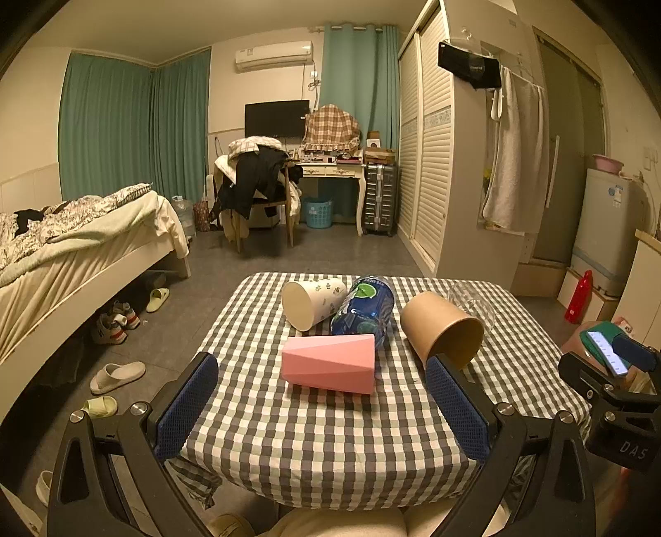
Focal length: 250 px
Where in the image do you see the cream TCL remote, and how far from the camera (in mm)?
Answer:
I can't see the cream TCL remote here.
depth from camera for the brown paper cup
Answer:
About 251 mm from the camera.
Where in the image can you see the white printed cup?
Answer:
(310, 304)
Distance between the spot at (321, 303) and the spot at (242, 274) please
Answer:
About 1482 mm apart.
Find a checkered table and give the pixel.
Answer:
(314, 438)
